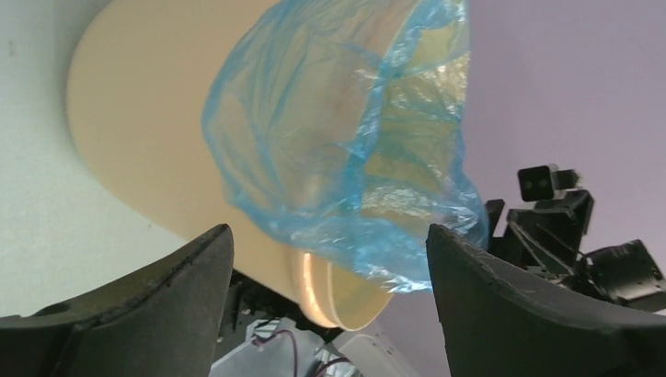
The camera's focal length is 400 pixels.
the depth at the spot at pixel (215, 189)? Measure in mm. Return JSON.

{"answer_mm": 218}

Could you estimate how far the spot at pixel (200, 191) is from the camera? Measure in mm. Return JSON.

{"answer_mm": 226}

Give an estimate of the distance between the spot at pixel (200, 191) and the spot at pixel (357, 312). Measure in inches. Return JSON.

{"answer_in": 5}

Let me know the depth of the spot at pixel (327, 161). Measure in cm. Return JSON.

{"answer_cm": 17}

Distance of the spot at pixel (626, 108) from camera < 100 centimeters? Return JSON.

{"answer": true}

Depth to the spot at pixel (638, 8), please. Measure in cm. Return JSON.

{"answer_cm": 65}

